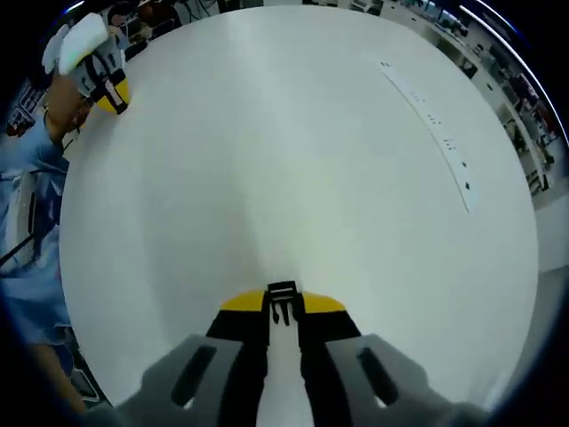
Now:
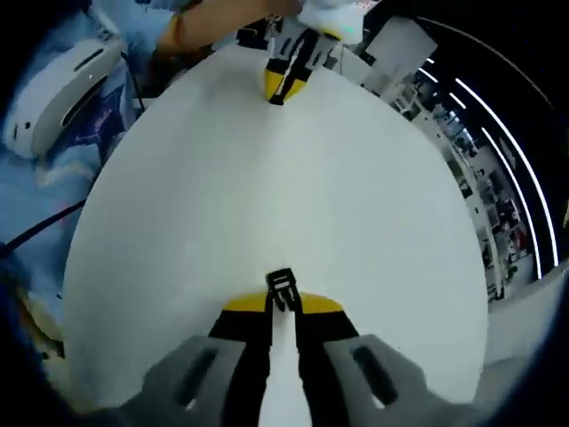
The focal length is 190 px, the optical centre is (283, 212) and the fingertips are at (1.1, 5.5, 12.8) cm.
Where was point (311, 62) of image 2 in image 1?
[111, 66]
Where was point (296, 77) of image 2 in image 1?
[116, 83]
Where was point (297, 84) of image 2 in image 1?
[120, 87]
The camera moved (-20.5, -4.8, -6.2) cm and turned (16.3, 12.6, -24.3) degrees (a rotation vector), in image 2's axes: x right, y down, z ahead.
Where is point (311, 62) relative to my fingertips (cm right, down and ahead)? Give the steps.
Match in image 1: (111, 66)
Lens distortion: too large to triangulate
Depth by eye ≈ 19.4 cm
Right of the camera ≈ 3.8 cm
Down from the camera ≈ -20.3 cm
From the fingertips = (right, down, depth) − fingertips = (3.8, -20.3, 19.4) − (1.1, 5.5, 12.8) = (2.7, -25.8, 6.6) cm
Between the fingers? no
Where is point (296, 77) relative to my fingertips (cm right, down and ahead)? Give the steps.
Match in image 1: (116, 83)
Lens distortion: too large to triangulate
Depth by eye ≈ 21.5 cm
Right of the camera ≈ 1.9 cm
Down from the camera ≈ -18.8 cm
From the fingertips = (right, down, depth) − fingertips = (1.9, -18.8, 21.5) − (1.1, 5.5, 12.8) = (0.8, -24.3, 8.7) cm
Between the fingers? no
